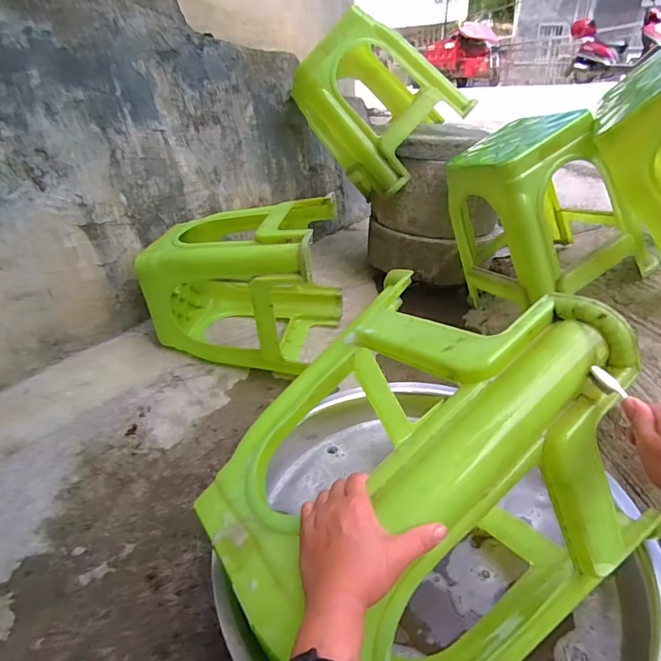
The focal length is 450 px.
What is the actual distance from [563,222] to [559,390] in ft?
4.090

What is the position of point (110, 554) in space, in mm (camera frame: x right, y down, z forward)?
(-381, 387, 774)

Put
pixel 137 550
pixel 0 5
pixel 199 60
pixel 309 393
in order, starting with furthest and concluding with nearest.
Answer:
pixel 199 60, pixel 0 5, pixel 137 550, pixel 309 393

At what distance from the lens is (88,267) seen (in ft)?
3.803

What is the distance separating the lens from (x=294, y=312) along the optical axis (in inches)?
57.27

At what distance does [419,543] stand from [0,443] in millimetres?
932

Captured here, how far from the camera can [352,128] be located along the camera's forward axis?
1.382 meters

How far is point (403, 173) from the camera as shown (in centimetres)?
141.4

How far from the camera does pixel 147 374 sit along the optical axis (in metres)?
1.238

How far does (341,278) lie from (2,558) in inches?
48.96

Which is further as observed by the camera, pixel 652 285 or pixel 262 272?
pixel 652 285

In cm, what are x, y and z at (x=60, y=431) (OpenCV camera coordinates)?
(-58.6, 21.9, 96.8)

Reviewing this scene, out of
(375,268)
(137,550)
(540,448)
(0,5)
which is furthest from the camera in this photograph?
(375,268)

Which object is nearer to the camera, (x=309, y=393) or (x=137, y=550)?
(x=309, y=393)

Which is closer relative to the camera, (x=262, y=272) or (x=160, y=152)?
(x=262, y=272)

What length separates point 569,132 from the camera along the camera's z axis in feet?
3.585

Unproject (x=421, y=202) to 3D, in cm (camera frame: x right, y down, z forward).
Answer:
(29.6, -41.6, 144.7)

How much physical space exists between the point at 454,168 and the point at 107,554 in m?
1.206

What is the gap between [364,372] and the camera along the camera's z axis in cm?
79.9

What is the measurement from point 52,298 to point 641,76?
1.521m

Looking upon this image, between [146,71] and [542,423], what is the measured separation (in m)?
1.250

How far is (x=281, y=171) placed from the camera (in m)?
1.659

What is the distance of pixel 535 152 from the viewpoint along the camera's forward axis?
110.4 centimetres
